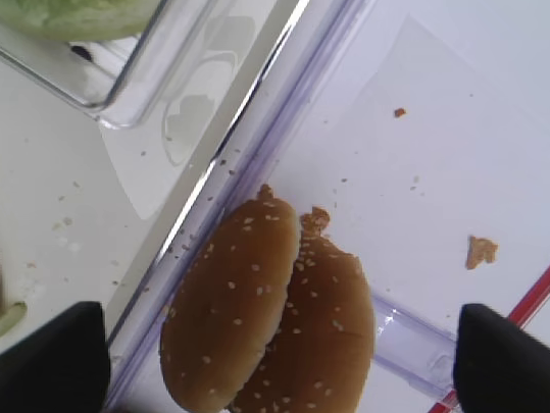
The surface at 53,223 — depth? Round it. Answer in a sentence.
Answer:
The depth of the surface at 53,223 is 25 cm.
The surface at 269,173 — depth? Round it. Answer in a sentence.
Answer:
The depth of the surface at 269,173 is 24 cm.
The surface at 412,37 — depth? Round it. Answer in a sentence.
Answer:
The depth of the surface at 412,37 is 22 cm.
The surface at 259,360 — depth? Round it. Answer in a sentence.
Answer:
The depth of the surface at 259,360 is 17 cm.
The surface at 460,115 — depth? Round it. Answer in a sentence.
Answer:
The depth of the surface at 460,115 is 24 cm.
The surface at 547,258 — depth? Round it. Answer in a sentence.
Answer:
The depth of the surface at 547,258 is 26 cm.
